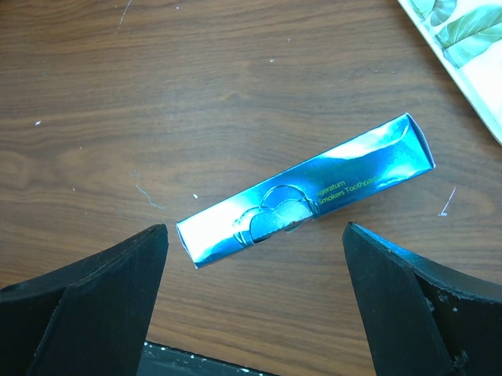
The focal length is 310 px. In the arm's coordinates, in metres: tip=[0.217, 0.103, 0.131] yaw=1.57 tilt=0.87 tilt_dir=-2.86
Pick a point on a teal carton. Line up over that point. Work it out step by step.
Teal carton: at (306, 192)
Spot straight below the gripper: (287, 212)
Gap right in the image ≈ 0.013 m
Gap up in the image ≈ 0.014 m
Image right, in the arm's axes = (cos(yaw), sin(yaw)) = (cos(1.57), sin(1.57)) = (0.001, 1.000)
Image up, in the arm's axes = (-sin(yaw), cos(yaw)) = (-1.000, 0.001)
Move = gap right * image right + gap up * image up = 0.013 * (0.001, 1.000) + 0.014 * (-1.000, 0.001) = (-0.014, 0.013) m
Target = tip + move = (0.217, 0.103) + (-0.014, 0.013) = (0.203, 0.116) m
Length of the move = sqrt((-0.014)^2 + 0.013^2) = 0.019 m
Already lined up (within 0.02 m)? 0.019 < 0.02, so yes
